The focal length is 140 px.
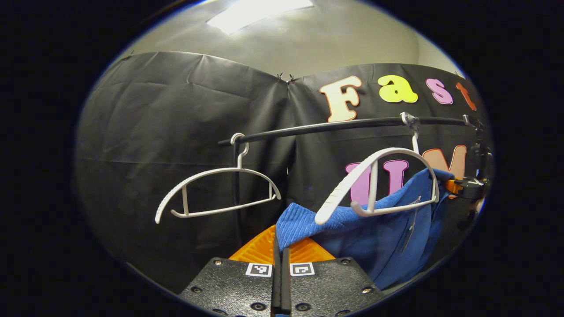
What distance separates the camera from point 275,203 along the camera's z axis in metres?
0.71

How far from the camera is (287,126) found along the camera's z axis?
83.0cm

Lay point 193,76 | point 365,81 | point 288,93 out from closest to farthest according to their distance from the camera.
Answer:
1. point 193,76
2. point 365,81
3. point 288,93

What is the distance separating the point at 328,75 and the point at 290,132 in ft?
2.68

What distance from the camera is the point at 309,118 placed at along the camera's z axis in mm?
812

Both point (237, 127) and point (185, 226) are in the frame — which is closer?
point (185, 226)

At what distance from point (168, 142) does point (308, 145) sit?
27.08 inches

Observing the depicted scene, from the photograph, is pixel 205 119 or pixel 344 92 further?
pixel 344 92

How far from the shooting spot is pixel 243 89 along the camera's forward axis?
0.63 meters

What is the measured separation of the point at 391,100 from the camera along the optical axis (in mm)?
493

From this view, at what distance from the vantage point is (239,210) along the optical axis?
0.964 ft

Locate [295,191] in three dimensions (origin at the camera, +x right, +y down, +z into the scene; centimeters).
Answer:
(8.4, 21.2, 80.2)

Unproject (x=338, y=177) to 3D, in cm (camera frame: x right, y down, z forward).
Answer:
(28.9, 10.2, 66.7)

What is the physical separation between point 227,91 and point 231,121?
18.7 cm

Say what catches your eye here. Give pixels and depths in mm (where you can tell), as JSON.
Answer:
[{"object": "black rail", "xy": [343, 125], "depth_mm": 219}, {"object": "white hanger", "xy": [379, 185]}, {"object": "blue garment", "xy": [375, 237]}]

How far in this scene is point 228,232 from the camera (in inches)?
18.31

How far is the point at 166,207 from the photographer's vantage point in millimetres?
319

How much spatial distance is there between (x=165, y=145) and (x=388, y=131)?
0.91 meters
